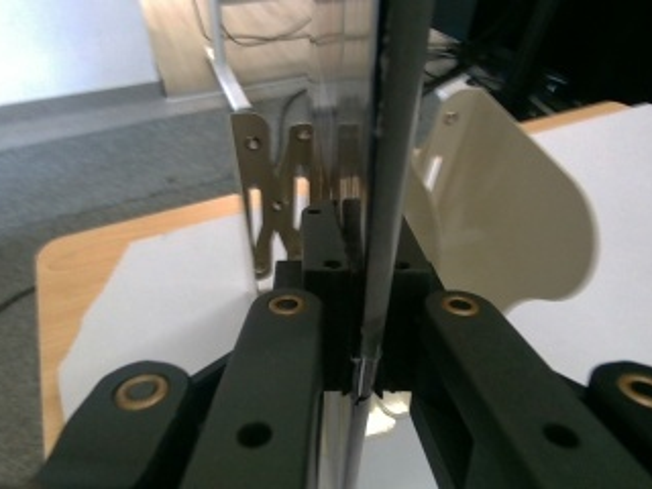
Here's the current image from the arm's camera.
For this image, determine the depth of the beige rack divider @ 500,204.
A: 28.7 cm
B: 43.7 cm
A
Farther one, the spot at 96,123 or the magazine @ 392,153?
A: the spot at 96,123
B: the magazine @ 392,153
A
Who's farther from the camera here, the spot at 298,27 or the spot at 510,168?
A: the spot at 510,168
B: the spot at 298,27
B
